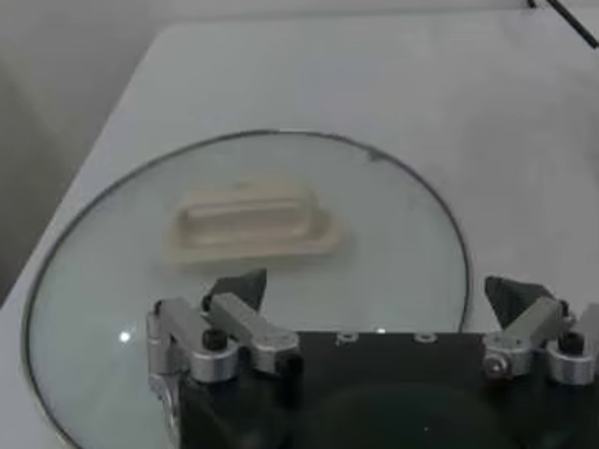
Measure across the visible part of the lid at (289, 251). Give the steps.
Real span ≈ 28.1 cm
Endpoints: (25, 361), (434, 191)
Span in pixels = √((434 − 25)² + (361 − 191)²) = 443 px
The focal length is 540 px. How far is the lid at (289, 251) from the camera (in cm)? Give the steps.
Distance = focal length × real span ÷ span in pixels = 540 × 28.1 ÷ 443 = 34.3 cm
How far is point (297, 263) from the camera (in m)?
0.354
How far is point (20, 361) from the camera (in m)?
0.304
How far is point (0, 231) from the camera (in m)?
0.829
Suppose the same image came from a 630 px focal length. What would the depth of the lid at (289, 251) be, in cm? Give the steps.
Distance = focal length × real span ÷ span in pixels = 630 × 28.1 ÷ 443 = 40.0 cm
